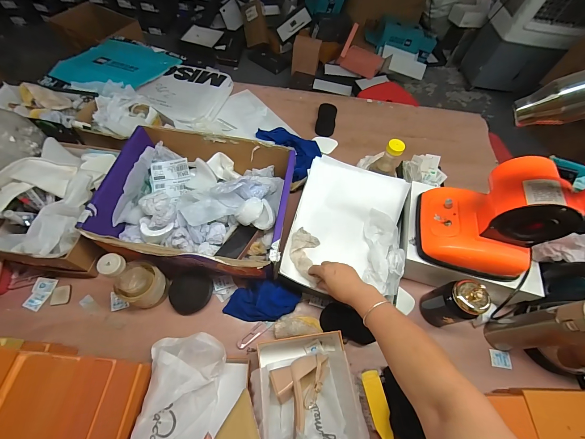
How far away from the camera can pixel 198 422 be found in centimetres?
51.5

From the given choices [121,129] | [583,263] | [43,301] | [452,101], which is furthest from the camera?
[452,101]

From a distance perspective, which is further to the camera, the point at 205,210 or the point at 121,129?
the point at 121,129

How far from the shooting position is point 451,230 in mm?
562

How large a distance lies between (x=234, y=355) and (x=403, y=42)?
2453 mm

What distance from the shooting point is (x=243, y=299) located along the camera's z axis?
0.613 m

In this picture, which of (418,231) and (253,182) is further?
(253,182)

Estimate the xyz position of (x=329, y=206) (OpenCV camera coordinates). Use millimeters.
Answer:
(93, -32, 686)

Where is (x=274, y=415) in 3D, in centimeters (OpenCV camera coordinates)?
(-3.4, 36.4, 50.4)

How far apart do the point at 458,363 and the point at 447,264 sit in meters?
0.240

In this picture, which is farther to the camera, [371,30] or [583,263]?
[371,30]

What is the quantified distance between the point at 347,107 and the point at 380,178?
41.5cm

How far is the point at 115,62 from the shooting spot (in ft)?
3.242

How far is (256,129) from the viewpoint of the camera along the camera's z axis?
90.1cm

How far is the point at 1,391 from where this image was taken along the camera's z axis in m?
0.236

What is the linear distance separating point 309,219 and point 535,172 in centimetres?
43.9

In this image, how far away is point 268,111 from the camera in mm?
938

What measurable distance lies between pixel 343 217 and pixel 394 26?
211.1 cm

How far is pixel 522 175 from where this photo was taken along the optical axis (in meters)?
0.475

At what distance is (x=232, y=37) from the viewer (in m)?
2.169

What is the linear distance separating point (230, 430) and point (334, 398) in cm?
24.1

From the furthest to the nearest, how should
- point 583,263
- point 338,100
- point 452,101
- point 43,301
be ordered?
point 452,101
point 338,100
point 43,301
point 583,263

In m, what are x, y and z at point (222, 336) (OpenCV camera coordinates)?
(-0.154, 0.257, 0.594)
